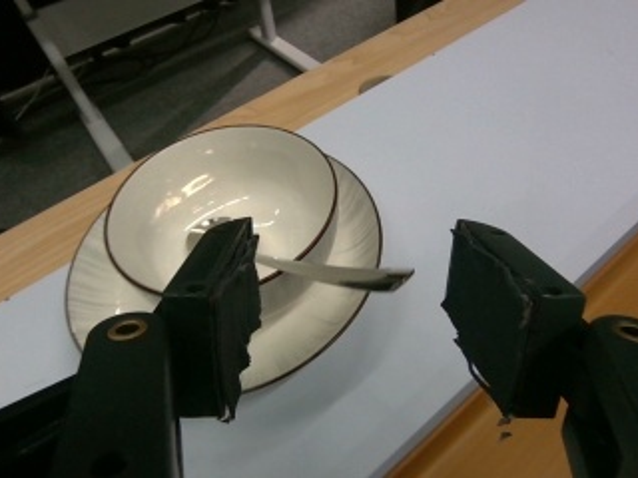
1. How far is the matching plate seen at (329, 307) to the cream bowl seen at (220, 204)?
Approximately 8.8 cm
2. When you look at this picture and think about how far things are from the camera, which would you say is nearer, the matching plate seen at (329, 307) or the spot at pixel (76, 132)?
The matching plate seen at (329, 307)
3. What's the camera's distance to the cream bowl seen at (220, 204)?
Approximately 25.3 cm
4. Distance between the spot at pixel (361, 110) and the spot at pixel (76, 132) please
Approximately 154.5 cm
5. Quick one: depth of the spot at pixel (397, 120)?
Approximately 34.5 cm
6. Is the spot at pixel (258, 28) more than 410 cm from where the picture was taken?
No
